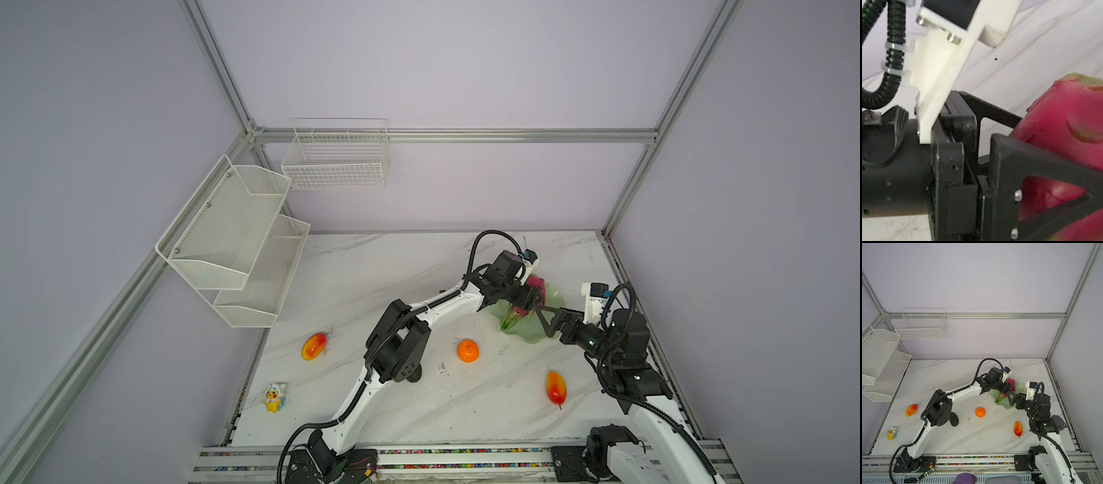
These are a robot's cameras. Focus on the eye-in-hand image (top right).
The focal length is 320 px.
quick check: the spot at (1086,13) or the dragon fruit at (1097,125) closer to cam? dragon fruit at (1097,125)
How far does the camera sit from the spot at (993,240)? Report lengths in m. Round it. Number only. 0.16
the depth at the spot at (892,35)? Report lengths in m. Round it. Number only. 0.17
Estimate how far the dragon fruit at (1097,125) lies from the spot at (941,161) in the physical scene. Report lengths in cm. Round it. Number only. 10
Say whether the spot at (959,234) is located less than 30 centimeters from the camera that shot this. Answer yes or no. yes
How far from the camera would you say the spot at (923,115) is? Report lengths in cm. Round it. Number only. 17
